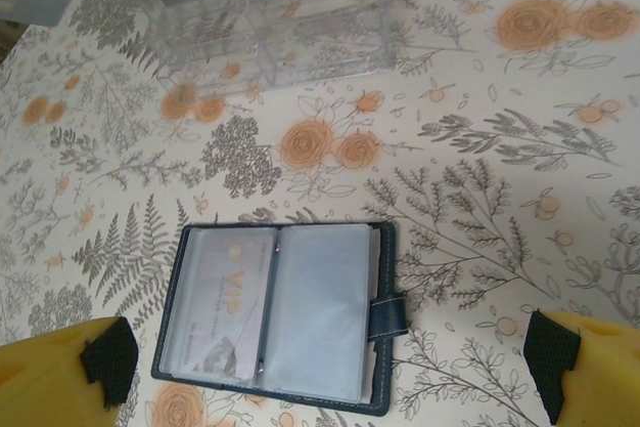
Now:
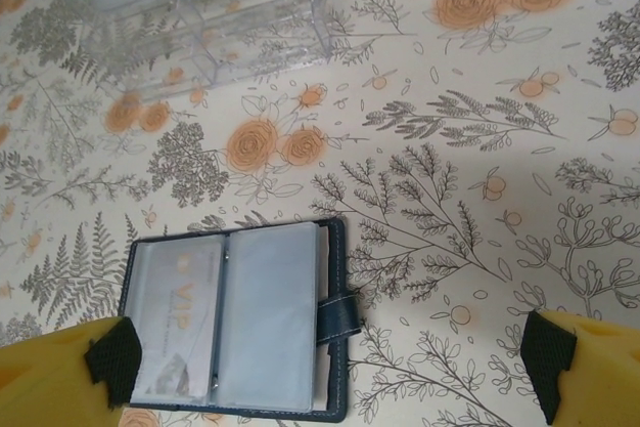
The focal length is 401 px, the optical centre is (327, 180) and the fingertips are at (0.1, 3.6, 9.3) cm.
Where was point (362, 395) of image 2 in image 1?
[404, 393]
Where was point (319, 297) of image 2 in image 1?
[370, 296]
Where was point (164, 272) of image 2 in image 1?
[215, 258]
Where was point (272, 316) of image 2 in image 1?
[323, 310]
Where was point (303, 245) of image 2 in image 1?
[356, 245]
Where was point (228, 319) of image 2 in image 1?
[277, 309]
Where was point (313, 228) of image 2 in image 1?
[367, 231]
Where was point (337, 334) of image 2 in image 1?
[386, 333]
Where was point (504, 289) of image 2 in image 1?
[551, 305]
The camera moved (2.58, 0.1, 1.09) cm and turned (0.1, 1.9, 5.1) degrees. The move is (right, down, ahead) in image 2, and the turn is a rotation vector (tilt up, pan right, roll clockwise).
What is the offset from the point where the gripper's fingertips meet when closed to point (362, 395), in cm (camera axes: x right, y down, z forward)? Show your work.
Same point in image 1: (404, 393)
Lens distortion: small
Corrected for the turn = (404, 393) rotated by (-0.1, -1.9, -5.1) degrees = (409, 385)
Disparity in x = 409 - 362 = 47 px
Pixels from centre = 409 - 327 = 82 px
Depth = (focal length · move right - pixels from centre · move ahead) / disparity = (401 · 2.58 - 82 · 1.09) / 47 = (1034.58 - 89.38) / 47 = 945.2 / 47 = 20.1 cm
Right of the camera = (x - centre x) · depth / focal length = (362 - 327) · 20.1 / 401 = 1.8 cm
Down from the camera = (y - centre y) · depth / focal length = (395 - 180) · 20.1 / 401 = 10.8 cm
Offset = (right, down, depth) - fingertips = (1.8, 10.8, 20.1) - (0.1, 3.6, 9.3) = (1.7, 7.2, 10.8) cm
Between the fingers? no
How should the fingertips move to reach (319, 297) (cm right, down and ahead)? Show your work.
Same point in image 1: (370, 296)
Lens distortion: small
Corrected for the turn = (370, 296) rotated by (-0.1, -1.9, -5.1) degrees = (367, 293)
Disparity in x = 367 - 319 = 48 px
Pixels from centre = 367 - 327 = 40 px
Depth = (focal length · move right - pixels from centre · move ahead) / disparity = (401 · 2.58 - 40 · 1.09) / 48 = (1034.58 - 43.6) / 48 = 990.98 / 48 = 20.6 cm
Right of the camera = (x - centre x) · depth / focal length = (319 - 327) · 20.6 / 401 = -0.4 cm
Down from the camera = (y - centre y) · depth / focal length = (297 - 180) · 20.6 / 401 = 6.0 cm
Offset = (right, down, depth) - fingertips = (-0.4, 6.0, 20.6) - (0.1, 3.6, 9.3) = (-0.5, 2.4, 11.3) cm
Between the fingers? no
